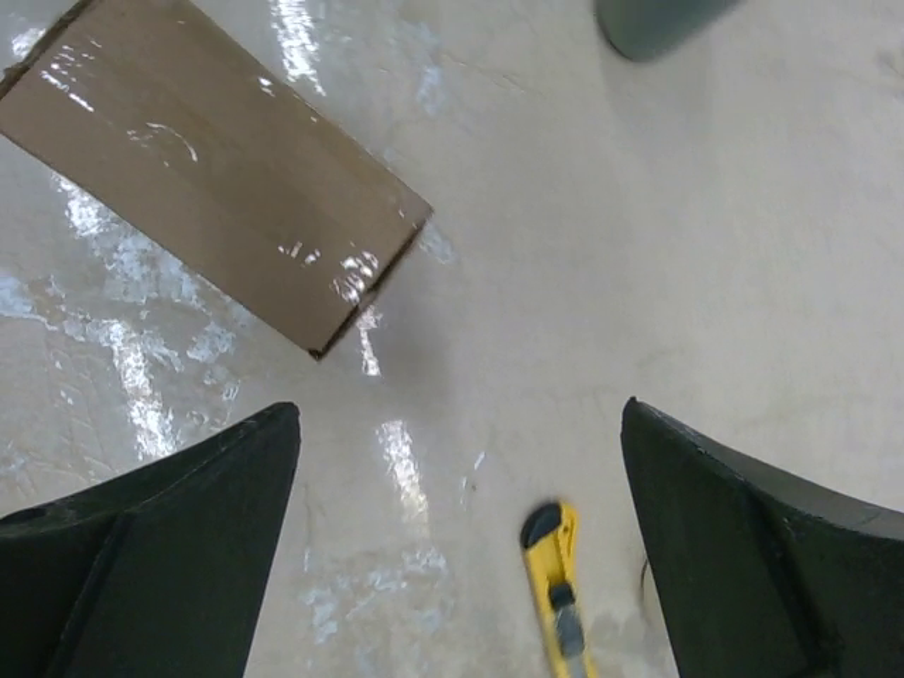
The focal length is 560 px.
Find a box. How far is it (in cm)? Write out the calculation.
Pixel: (136, 98)
Opposite edges: (152, 237), (269, 74)
Apparent size = sqrt((269 - 152)**2 + (237 - 74)**2) = 201 px
Real size ~ 5.9 cm
Depth = focal length * real size / apparent size = 560 * 5.9 / 201 = 16.4 cm
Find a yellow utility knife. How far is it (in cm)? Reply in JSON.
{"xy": [551, 528], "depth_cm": 29.8}
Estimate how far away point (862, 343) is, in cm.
36.2
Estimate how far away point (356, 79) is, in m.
0.27
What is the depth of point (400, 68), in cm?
27.4
